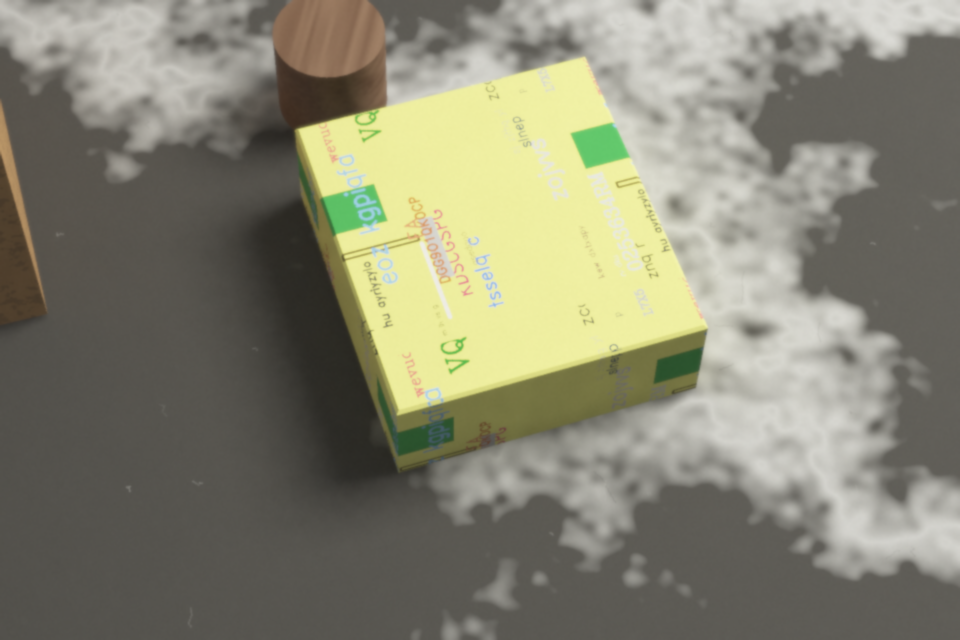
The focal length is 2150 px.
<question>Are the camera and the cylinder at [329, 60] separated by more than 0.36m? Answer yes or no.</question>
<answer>Yes</answer>
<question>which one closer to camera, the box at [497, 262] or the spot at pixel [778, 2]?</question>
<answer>The box at [497, 262]</answer>
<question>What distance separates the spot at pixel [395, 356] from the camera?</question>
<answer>~0.491m</answer>
